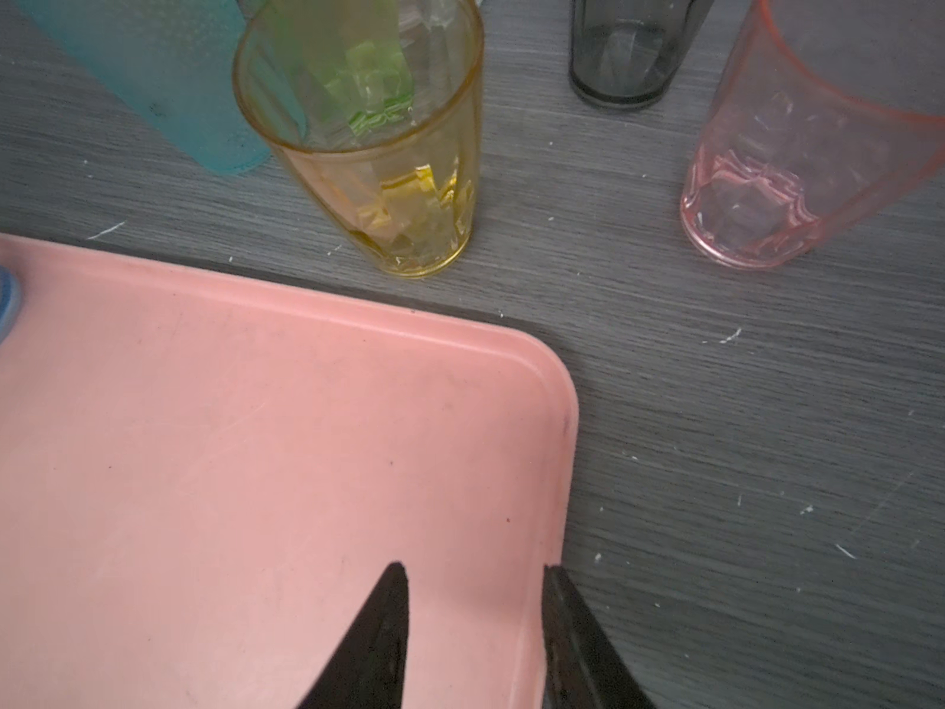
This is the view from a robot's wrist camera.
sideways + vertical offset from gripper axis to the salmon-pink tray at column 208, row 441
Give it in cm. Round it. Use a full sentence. The alignment correction needed for the salmon-pink tray at column 208, row 441 in the tool frame is 13 cm to the left and 3 cm down.
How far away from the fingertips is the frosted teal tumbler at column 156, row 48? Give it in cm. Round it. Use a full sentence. Measured at the fingertips, my distance to the frosted teal tumbler at column 156, row 48 is 23 cm.
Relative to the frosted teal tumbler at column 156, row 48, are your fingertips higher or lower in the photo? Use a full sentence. In the photo, the fingertips appear lower than the frosted teal tumbler at column 156, row 48.
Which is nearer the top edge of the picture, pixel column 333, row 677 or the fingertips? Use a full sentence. The fingertips are nearer the top of the picture than pixel column 333, row 677.
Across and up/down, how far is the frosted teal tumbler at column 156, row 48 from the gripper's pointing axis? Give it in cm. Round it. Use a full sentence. The alignment correction needed for the frosted teal tumbler at column 156, row 48 in the end effector's frame is 13 cm to the left and 12 cm up.
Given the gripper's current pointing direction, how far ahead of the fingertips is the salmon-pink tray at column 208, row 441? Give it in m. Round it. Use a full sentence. The along-axis distance from the fingertips to the salmon-pink tray at column 208, row 441 works out to 0.09 m.
